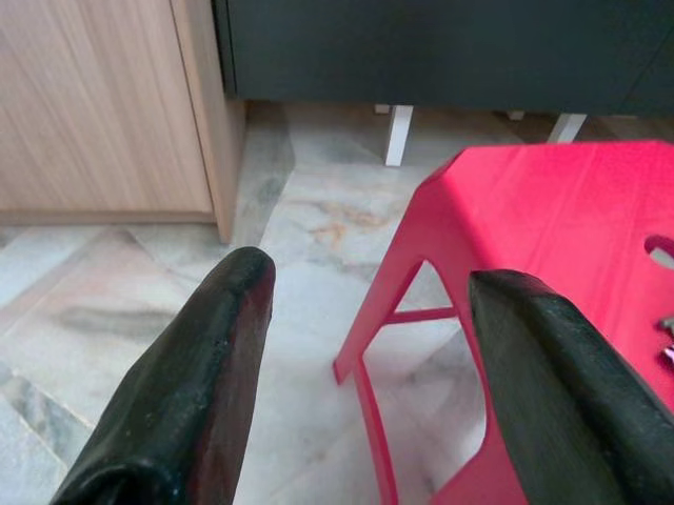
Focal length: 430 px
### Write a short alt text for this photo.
Gripper beside a plastic stool indoors

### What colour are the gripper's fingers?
Mostly black

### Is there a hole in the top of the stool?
Yes, part of a hole can be seen at the right edge of the photo.

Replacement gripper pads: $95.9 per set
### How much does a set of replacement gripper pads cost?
A set of replacement gripper pads costs $95.9.

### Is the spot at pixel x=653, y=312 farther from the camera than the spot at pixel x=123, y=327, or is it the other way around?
the spot at pixel x=123, y=327

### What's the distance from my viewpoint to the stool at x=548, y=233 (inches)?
11.8 in

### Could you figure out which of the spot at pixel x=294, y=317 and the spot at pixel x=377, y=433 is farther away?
the spot at pixel x=294, y=317

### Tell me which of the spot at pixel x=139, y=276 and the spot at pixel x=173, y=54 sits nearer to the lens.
the spot at pixel x=173, y=54

